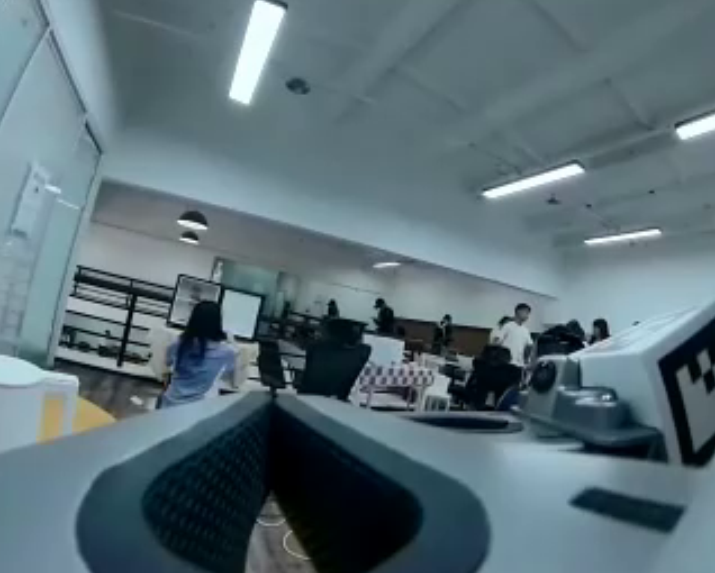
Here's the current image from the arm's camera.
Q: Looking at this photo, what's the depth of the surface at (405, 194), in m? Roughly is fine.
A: It's roughly 4.84 m from the lens.
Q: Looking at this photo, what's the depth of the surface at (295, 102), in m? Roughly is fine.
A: It's roughly 3.76 m from the lens.
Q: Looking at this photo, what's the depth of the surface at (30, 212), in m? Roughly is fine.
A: It's roughly 1.51 m from the lens.
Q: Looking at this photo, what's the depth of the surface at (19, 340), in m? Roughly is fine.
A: It's roughly 1.77 m from the lens.
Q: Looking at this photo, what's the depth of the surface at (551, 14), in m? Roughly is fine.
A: It's roughly 2.21 m from the lens.
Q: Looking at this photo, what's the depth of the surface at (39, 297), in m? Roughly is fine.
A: It's roughly 2.04 m from the lens.
